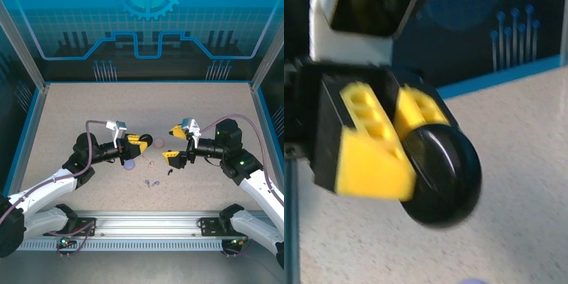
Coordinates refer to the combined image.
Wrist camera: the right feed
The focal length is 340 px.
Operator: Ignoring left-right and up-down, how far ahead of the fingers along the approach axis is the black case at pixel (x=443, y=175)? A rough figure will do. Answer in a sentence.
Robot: The forward offset of the black case at pixel (x=443, y=175) from the gripper's fingertips along the tool axis is 2 inches.
